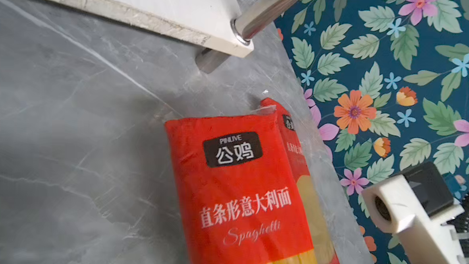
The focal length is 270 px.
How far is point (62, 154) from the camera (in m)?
0.180
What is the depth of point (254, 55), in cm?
45.4
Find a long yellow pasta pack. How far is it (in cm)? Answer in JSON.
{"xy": [242, 209], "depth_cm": 17.7}
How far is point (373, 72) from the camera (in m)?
0.554
